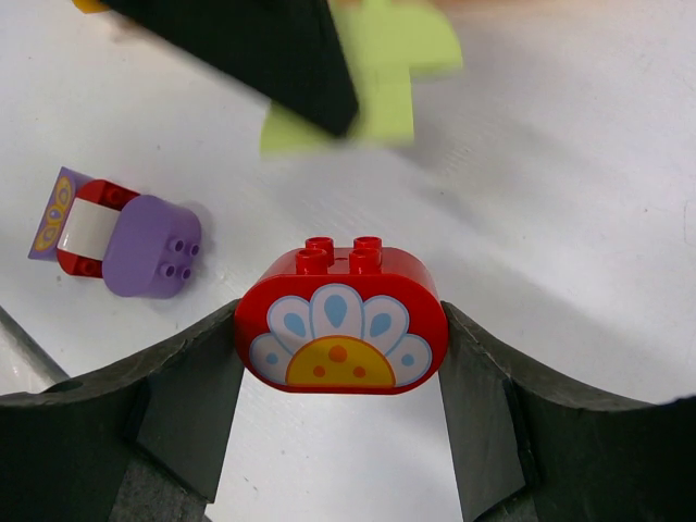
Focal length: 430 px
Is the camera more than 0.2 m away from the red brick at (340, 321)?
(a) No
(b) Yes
a
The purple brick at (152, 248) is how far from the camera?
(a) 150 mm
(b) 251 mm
b
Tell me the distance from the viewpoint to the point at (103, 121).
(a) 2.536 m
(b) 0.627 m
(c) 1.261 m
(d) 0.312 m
d
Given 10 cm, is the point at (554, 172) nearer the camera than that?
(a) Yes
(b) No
b
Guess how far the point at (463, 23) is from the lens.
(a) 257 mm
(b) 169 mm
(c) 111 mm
a
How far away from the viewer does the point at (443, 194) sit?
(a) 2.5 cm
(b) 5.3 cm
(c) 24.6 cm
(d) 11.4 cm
c
